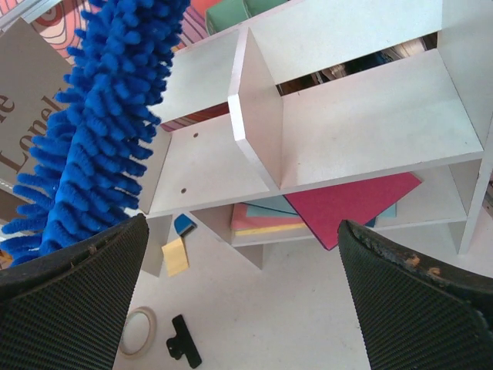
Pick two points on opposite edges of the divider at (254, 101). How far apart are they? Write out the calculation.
True span: about 16.8 cm
Opposite edges: (243, 28), (269, 189)
Span in the image = sqrt((269 - 243)^2 + (189 - 28)^2) = 163 px
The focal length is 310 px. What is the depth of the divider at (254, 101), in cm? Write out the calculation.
Distance = focal length * true span / span in the image = 310 * 16.8 / 163 = 32.0 cm
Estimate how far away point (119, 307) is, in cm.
11.9
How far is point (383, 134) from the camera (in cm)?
30.7
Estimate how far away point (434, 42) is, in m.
0.36
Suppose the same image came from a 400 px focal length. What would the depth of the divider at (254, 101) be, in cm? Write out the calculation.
Distance = focal length * true span / span in the image = 400 * 16.8 / 163 = 41.2 cm
